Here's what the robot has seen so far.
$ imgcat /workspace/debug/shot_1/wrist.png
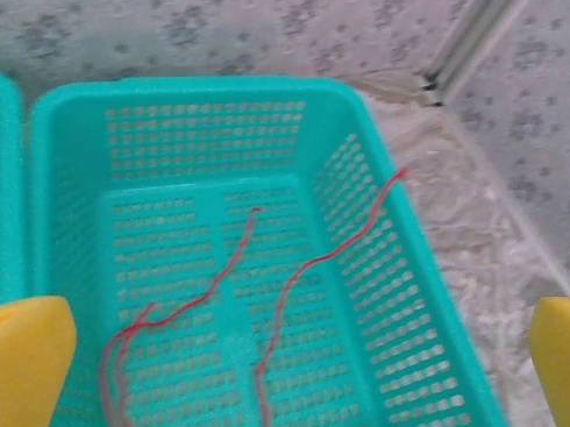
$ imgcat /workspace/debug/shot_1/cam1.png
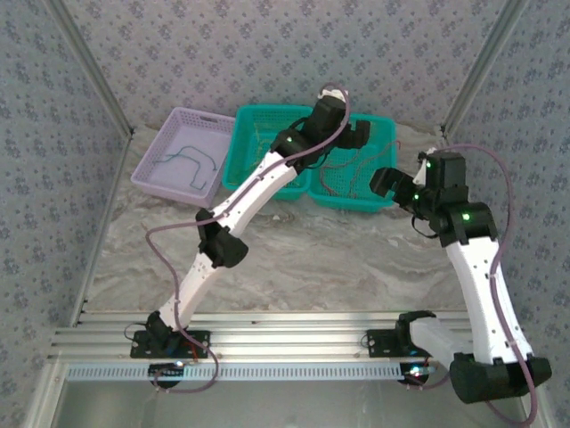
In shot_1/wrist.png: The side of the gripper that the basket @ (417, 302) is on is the right.
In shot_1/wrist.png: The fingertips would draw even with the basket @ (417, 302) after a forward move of 7.0 in.
